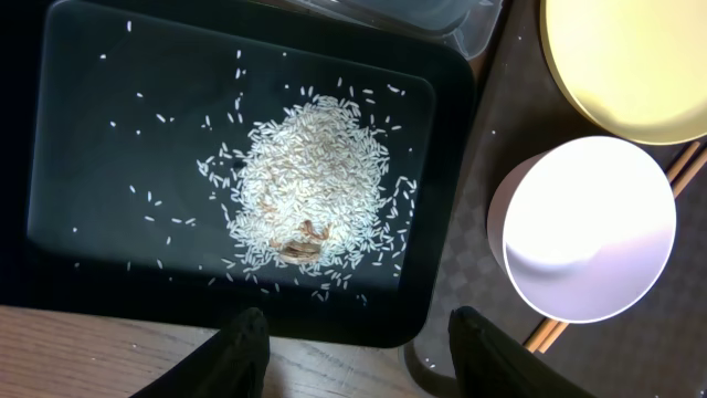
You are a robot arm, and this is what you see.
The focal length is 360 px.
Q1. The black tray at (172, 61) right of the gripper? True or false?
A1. False

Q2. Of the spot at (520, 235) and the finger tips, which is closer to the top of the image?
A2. The spot at (520, 235) is nearer the top of the image than the finger tips.

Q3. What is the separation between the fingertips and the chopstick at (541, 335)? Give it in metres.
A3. 0.242 m away.

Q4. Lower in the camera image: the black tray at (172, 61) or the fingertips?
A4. In the camera image, the fingertips appear lower than the black tray at (172, 61).

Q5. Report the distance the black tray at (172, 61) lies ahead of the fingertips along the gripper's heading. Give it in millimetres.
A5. 165 mm forward.

